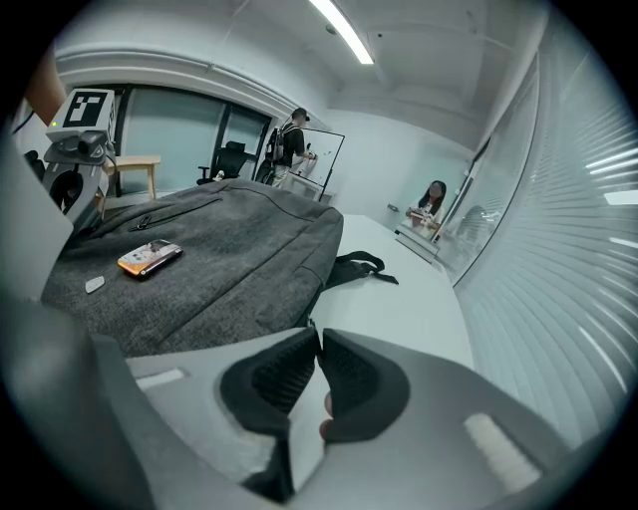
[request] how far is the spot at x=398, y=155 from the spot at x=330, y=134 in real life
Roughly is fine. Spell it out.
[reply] Four feet.
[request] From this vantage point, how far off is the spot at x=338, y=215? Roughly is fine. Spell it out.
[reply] One foot.
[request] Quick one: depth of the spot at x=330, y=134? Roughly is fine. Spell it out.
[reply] Seven feet.
